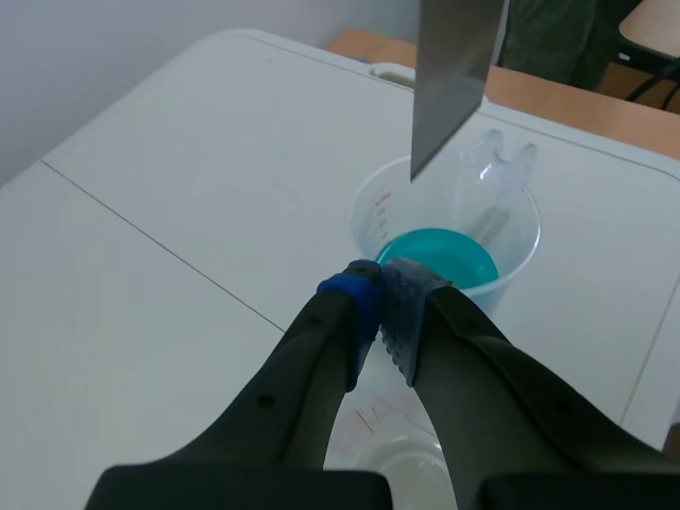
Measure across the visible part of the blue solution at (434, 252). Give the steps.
Physical size ≈ 6.7 cm
Edges: (393, 240), (497, 272)
Size in the image = sqrt((497 - 393)^2 + (272 - 240)^2) = 109 px
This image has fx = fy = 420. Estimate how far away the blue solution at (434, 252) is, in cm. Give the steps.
Distance = focal length * physical size / size in the image = 420 * 6.7 / 109 = 25.8 cm
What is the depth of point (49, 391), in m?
0.29
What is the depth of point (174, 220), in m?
0.36
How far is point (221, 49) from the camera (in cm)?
50.2
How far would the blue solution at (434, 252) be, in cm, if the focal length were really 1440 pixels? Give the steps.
Distance = focal length * physical size / size in the image = 1440 * 6.7 / 109 = 88.5 cm
